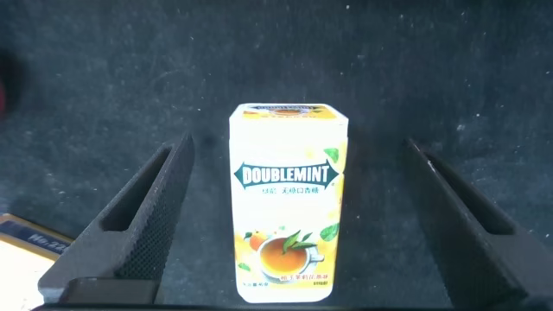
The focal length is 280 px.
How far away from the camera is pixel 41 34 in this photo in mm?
117

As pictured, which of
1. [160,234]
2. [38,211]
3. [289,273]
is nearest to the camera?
[160,234]

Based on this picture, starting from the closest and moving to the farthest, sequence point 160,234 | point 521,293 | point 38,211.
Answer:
point 521,293, point 160,234, point 38,211

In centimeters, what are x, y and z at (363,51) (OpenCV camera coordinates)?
(3.8, -4.6, 12.1)

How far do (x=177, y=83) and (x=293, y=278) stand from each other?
9.6cm

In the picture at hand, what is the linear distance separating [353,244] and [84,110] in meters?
0.150

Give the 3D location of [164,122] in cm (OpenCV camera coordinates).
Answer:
(-5.1, -1.7, 13.0)

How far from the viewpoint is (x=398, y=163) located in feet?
0.453

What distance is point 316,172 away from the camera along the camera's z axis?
9.6cm

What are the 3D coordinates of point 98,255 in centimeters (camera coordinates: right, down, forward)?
(-4.3, 2.4, 6.8)

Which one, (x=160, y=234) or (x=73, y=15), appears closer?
(x=160, y=234)

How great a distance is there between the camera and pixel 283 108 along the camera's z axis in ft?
0.374

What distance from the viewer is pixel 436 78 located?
0.408 ft

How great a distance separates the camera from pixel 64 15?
0.115 meters

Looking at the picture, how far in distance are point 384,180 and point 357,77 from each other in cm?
5.4

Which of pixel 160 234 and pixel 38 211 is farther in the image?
pixel 38 211

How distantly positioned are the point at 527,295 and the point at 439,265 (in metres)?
0.034

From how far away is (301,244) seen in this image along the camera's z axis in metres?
0.105

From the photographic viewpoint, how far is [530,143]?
0.135 metres

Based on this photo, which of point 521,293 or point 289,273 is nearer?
point 521,293

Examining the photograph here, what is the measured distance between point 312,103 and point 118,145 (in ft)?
0.307

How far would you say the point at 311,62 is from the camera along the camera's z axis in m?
0.122

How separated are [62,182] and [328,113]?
0.438 ft
